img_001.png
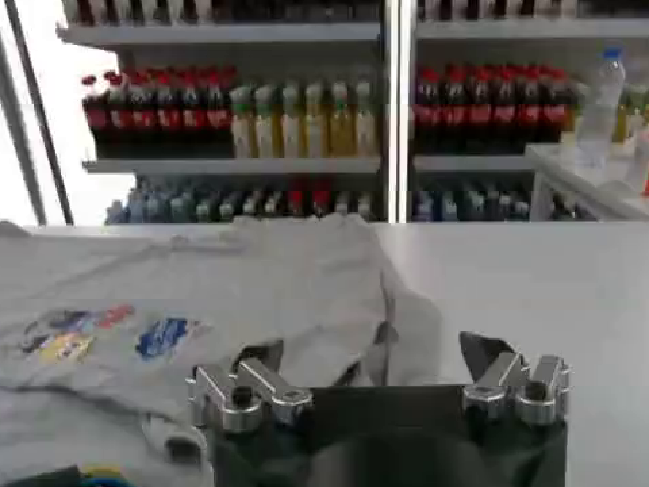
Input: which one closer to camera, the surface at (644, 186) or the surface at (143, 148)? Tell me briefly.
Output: Pretty sure it's the surface at (644, 186).
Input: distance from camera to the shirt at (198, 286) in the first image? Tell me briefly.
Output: Close to 46 cm.
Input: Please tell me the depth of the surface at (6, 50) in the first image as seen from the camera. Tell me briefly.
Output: Somewhere near 194 cm.
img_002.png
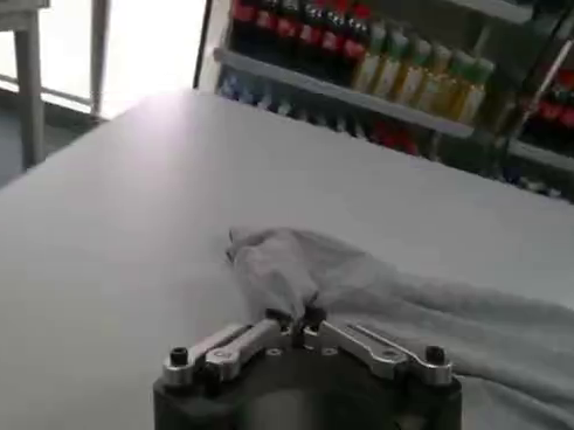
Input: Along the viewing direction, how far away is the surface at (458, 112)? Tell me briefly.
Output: Around 130 cm.
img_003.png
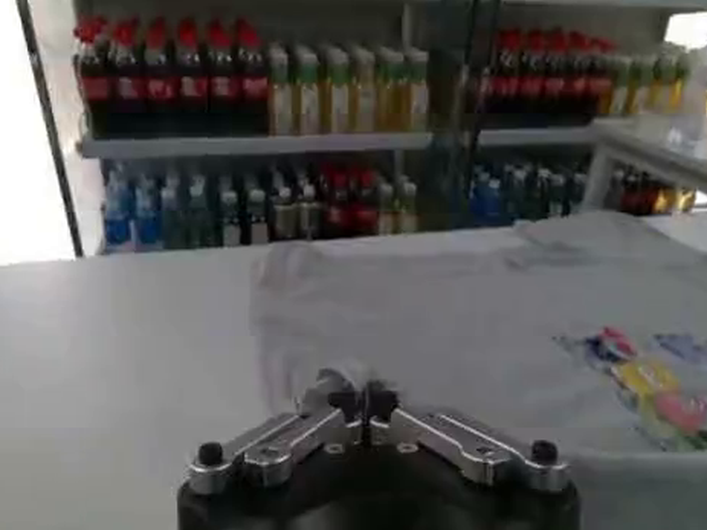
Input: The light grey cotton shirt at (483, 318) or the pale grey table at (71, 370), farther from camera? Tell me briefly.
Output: The light grey cotton shirt, by depth.
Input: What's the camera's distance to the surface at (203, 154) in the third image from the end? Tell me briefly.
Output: About 136 cm.
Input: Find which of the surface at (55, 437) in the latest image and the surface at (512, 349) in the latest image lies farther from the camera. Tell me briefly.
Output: The surface at (512, 349) in the latest image, by depth.
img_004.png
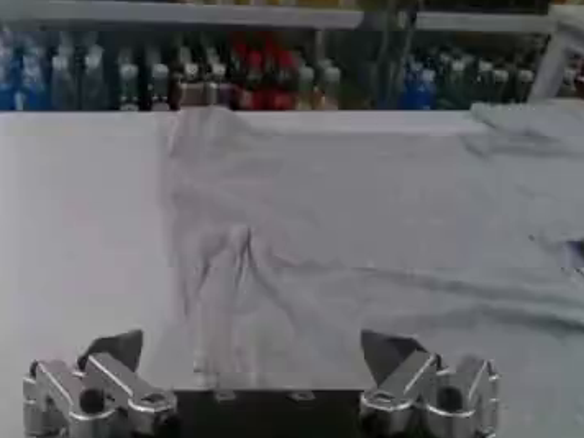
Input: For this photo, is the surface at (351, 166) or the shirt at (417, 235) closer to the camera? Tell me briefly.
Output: The shirt at (417, 235) is closer.
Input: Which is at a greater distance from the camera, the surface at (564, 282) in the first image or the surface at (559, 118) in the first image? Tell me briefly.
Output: It would be the surface at (559, 118) in the first image.
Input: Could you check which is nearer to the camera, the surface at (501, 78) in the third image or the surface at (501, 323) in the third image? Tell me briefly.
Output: The surface at (501, 323) in the third image, by the look of it.
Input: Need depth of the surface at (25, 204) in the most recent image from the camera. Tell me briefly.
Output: It's 36 cm away.
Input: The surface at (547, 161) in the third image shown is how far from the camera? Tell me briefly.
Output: 167 cm or so.
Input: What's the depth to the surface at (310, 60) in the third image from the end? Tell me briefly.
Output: About 126 cm.
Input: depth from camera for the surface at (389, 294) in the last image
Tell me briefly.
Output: Around 34 cm.
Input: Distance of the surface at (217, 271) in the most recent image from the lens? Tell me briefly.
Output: I'd say 33 cm.
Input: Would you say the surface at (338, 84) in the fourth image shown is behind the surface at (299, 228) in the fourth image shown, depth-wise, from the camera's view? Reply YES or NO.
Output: YES
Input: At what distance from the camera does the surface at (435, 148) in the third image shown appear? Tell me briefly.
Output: Its depth is about 139 cm.
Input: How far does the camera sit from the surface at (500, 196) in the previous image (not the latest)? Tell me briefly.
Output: Depth: 151 cm.
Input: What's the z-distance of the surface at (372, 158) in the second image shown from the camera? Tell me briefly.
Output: Maybe 53 cm.
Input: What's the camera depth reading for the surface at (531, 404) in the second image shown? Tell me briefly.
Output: The depth is 22 cm.
